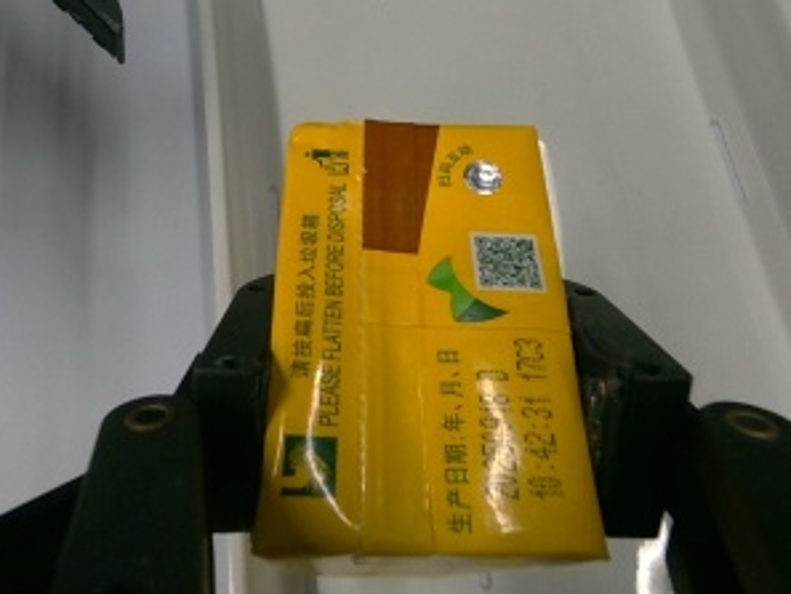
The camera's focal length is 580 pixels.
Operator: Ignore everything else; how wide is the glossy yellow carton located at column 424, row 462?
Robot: about 4.0 centimetres
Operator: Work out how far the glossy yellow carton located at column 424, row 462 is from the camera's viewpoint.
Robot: about 7.2 centimetres
